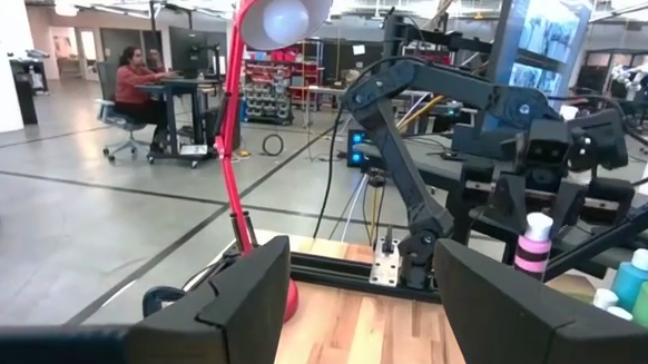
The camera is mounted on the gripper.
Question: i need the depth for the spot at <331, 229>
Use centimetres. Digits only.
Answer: 279

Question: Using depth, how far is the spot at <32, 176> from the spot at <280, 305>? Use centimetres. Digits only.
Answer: 440

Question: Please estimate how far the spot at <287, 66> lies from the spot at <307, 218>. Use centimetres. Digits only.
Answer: 388

